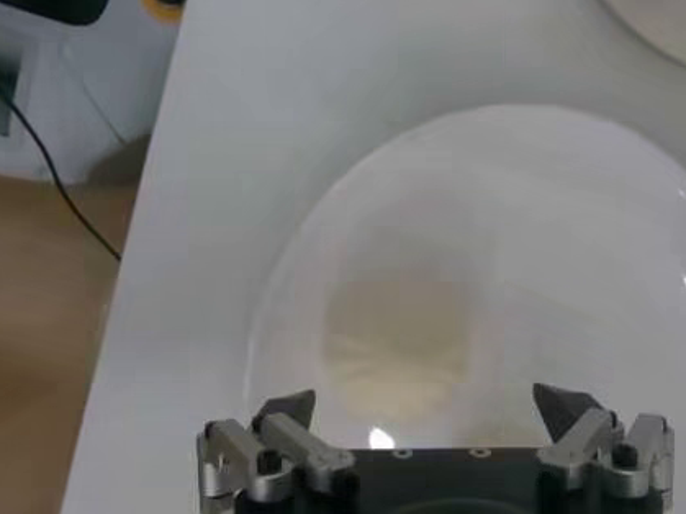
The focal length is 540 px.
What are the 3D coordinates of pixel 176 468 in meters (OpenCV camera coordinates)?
(-0.090, 0.115, 0.300)

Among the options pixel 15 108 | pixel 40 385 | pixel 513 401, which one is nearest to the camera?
pixel 513 401

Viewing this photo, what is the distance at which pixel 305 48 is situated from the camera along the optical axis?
1.002 feet

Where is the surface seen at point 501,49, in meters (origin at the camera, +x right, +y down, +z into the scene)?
(0.094, -0.123, 0.314)

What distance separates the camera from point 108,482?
29.8 cm

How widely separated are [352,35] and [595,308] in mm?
216

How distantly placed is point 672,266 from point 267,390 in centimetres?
25.2

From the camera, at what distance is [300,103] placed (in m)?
0.305

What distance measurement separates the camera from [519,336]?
0.312 metres

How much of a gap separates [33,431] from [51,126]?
20.21 inches

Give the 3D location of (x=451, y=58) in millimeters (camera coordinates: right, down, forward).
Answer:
(63, -116, 312)

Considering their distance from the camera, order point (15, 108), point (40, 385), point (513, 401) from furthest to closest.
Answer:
point (40, 385) > point (15, 108) > point (513, 401)

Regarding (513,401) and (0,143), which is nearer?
(513,401)

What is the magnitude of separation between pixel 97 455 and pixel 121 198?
64.9 centimetres

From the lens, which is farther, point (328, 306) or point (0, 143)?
point (0, 143)

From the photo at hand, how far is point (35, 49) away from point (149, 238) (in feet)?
2.089

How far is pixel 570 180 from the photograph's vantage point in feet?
0.997

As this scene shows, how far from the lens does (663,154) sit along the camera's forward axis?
0.958 ft

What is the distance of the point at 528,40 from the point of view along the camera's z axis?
1.036ft

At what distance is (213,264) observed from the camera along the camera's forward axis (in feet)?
0.989

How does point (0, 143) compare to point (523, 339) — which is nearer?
point (523, 339)

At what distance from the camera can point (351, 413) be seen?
0.300 meters

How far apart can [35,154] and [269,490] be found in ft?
2.686
